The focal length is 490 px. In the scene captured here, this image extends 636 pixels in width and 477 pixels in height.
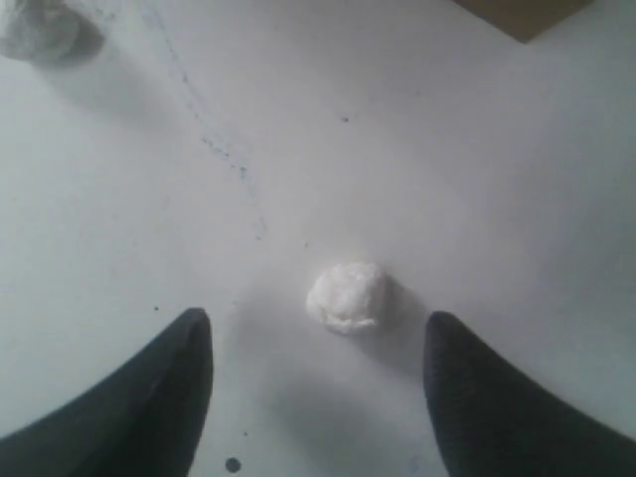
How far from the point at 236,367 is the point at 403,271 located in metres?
0.055

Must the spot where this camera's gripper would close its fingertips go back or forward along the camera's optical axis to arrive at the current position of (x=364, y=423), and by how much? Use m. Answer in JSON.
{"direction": "forward", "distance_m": 0.020}

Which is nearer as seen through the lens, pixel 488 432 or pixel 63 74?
pixel 488 432

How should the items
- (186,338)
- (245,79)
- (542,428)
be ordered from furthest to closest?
(245,79)
(186,338)
(542,428)

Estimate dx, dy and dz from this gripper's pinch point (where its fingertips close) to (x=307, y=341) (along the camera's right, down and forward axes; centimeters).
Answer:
(-0.2, 0.3, 1.8)

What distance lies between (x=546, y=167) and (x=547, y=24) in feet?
0.119

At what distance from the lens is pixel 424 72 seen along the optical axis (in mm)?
131

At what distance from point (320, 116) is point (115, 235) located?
0.066 metres

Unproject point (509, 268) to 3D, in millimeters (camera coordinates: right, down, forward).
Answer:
(53, 14, 136)

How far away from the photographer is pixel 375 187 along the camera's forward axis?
134mm

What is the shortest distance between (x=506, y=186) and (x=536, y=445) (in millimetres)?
80

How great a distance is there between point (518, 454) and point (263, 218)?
85 millimetres

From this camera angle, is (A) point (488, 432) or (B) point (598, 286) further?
(B) point (598, 286)

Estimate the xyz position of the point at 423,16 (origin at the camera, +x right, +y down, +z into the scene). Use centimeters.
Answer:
(2.8, -5.3, 13.0)

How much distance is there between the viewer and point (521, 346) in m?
0.137

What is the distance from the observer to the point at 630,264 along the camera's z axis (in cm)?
13.5

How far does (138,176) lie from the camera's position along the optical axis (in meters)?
0.135

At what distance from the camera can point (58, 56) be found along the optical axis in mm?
131

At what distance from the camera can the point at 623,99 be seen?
0.131m

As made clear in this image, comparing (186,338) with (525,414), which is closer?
(525,414)

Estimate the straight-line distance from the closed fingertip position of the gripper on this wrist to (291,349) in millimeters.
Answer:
21

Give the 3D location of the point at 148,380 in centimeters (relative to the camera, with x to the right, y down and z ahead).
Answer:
(-2.9, 2.8, 8.5)

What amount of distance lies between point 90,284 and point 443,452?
0.101 metres

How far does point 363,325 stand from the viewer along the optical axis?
0.442ft

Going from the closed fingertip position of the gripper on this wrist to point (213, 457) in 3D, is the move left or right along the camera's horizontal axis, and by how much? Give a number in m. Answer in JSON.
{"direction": "left", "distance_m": 0.029}

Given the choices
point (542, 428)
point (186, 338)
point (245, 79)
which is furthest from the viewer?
point (245, 79)

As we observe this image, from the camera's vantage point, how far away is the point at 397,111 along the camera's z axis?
0.434 ft
